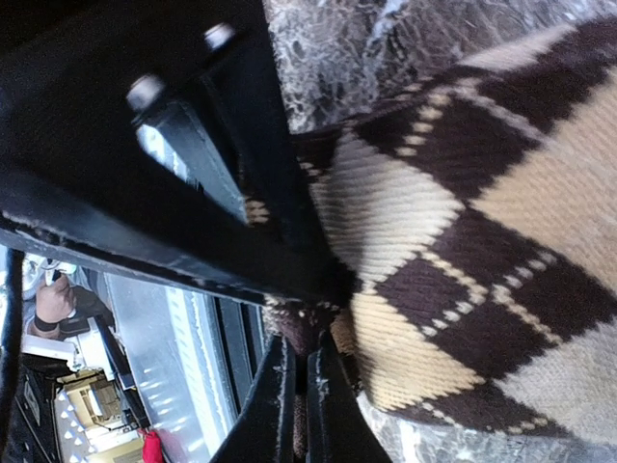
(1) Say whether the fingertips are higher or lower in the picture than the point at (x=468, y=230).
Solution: lower
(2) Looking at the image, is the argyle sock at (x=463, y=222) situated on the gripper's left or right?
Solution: right
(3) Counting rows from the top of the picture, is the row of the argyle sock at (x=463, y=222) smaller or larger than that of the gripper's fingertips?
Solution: smaller
